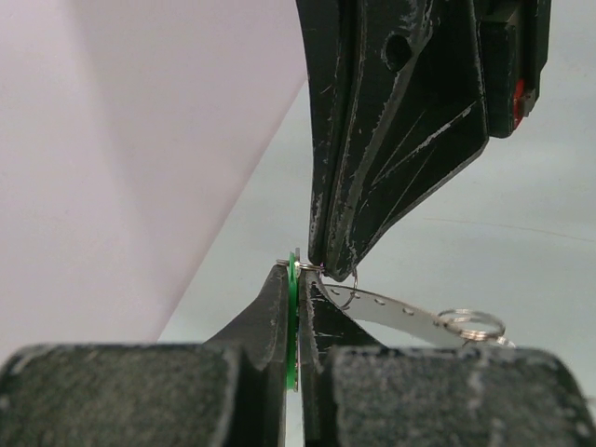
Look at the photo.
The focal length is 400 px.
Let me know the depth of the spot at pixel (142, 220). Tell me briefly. About 70.7cm from the camera.
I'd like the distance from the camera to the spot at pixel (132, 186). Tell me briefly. Maybe 68.7cm.
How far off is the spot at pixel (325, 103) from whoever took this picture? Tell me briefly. 13.4cm.
